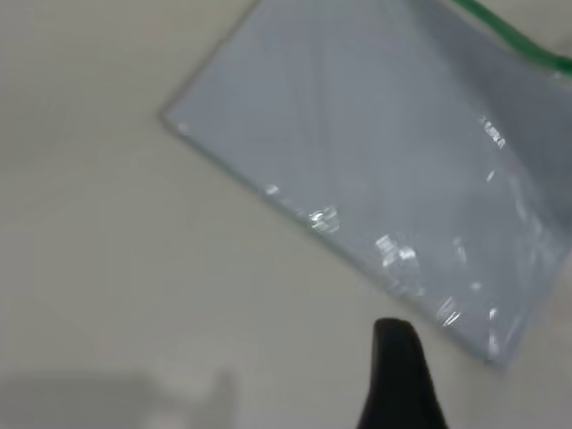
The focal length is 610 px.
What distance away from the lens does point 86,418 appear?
376 mm

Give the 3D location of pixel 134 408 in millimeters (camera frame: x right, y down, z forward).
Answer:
(-94, 121, 385)

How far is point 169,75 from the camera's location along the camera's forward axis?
0.451 m

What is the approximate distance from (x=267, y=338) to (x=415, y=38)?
270mm

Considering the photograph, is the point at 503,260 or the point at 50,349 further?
the point at 503,260

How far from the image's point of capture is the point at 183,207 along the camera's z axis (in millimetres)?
428

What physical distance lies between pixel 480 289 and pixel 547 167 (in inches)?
4.65

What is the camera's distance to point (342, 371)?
42.4cm

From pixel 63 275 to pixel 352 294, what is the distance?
196mm

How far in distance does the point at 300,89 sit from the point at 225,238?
0.132 metres

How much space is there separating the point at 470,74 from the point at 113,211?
30.1 cm

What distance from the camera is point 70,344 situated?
38.6 cm

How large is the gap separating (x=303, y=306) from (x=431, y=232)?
118mm

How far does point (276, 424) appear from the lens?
15.87 inches

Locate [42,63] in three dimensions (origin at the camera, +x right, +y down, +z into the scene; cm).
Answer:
(-16.6, -10.3, 42.9)

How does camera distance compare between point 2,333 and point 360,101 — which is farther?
point 360,101

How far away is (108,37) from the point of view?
44.7cm

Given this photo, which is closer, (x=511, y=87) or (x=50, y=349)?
(x=50, y=349)

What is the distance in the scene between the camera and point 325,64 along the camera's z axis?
1.585 ft

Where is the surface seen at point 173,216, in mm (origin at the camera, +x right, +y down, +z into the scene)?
(-78, 1, 425)

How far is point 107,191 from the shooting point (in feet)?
1.372
